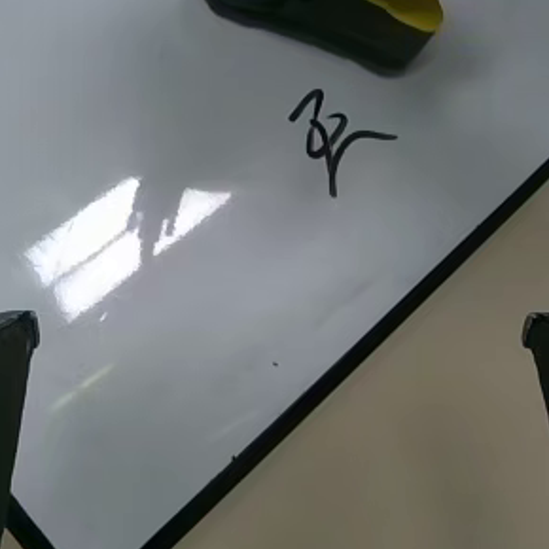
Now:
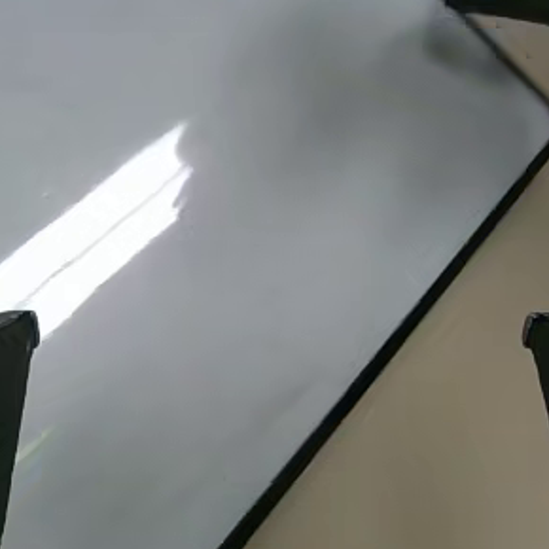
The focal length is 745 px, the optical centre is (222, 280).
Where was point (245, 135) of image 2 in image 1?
out of view
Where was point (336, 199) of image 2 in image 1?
hidden
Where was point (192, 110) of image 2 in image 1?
out of view
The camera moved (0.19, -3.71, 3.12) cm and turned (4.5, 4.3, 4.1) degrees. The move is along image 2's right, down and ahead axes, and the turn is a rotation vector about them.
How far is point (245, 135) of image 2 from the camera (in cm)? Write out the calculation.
Same point in image 1: out of view, so can't triangulate
Depth ≈ 24.2 cm
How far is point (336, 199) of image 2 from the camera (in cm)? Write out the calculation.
Same point in image 1: hidden, so can't triangulate
Depth ≈ 24.8 cm
